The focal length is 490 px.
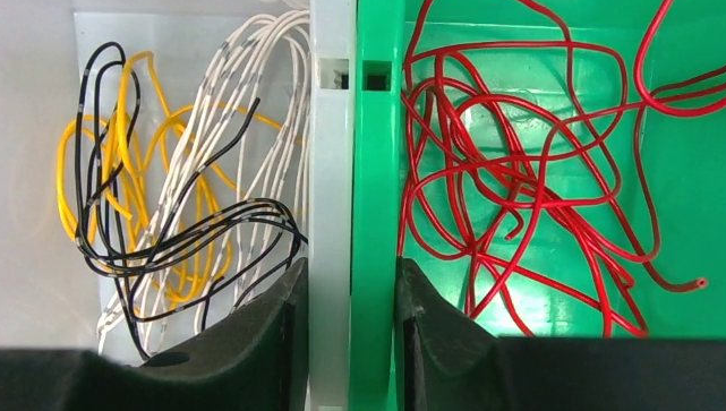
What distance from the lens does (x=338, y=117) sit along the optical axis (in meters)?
0.113

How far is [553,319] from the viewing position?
0.201m

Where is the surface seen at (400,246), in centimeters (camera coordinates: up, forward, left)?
(-1.5, 18.4, -1.4)

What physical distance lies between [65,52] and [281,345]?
143mm

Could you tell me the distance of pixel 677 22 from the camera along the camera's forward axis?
147 millimetres

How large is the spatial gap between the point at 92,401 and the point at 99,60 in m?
0.172

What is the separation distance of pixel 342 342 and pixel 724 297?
11.3 centimetres

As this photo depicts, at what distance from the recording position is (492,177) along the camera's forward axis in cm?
18.6

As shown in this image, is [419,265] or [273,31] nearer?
[273,31]

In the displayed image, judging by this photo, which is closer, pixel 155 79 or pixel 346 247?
pixel 346 247

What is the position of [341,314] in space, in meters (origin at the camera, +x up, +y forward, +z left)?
(-0.027, 0.124, 0.005)

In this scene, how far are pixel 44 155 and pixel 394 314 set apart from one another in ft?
0.422

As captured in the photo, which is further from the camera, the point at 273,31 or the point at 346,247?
the point at 273,31

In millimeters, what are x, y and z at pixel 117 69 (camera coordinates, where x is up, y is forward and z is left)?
(48, 178, 88)

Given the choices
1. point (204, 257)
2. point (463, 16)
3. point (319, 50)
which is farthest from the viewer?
point (204, 257)

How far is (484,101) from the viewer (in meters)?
0.172

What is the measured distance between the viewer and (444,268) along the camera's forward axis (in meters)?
0.196

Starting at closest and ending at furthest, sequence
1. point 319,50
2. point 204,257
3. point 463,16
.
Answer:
1. point 319,50
2. point 463,16
3. point 204,257

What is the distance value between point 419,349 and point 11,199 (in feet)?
0.463

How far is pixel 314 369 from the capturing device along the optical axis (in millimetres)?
127

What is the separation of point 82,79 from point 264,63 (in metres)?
0.066

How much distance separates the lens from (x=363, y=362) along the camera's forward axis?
127 mm

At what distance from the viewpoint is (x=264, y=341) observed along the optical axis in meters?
0.082
